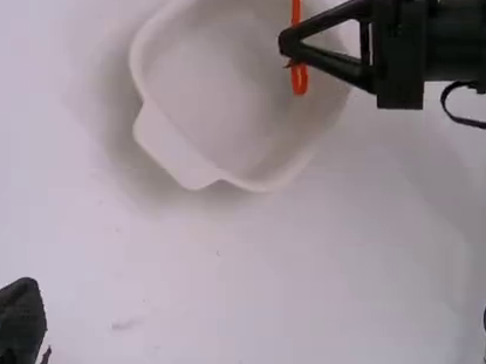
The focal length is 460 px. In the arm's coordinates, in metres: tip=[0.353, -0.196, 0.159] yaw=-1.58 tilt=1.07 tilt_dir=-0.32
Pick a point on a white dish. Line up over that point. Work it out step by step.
White dish: at (208, 100)
Going straight down, the gripper lands at: (84, 362)
Offset right in the image ≈ 0.055 m
Offset up in the image ≈ 0.182 m
Image right, in the arm's axes = (cos(yaw), sin(yaw)) = (cos(-1.58), sin(-1.58)) = (-0.009, -1.000)
Image up, in the arm's axes = (-sin(yaw), cos(yaw)) = (1.000, -0.009)
Move = offset right · image right + offset up · image up = 0.055 · (-0.009, -1.000) + 0.182 · (1.000, -0.009) = (0.182, -0.057) m
New position = tip + move = (0.353, -0.196) + (0.182, -0.057) = (0.535, -0.253) m
Distance to move = √(0.182² + (-0.057)²) = 0.191 m
Lined up before the move (within 0.02 m)? 0.191 ≥ 0.02, so no
